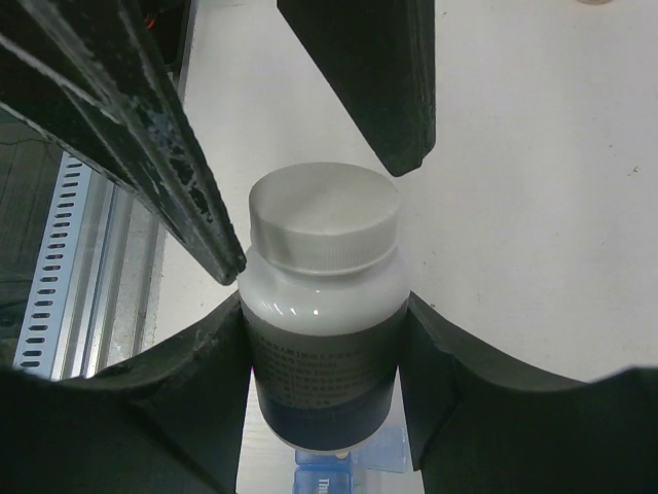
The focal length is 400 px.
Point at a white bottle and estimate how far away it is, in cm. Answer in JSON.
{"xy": [323, 282], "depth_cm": 9.7}
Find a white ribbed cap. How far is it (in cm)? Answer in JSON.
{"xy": [323, 216], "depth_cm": 9.5}
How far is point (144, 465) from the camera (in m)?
0.063
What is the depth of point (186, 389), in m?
0.074
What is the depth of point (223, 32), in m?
0.433
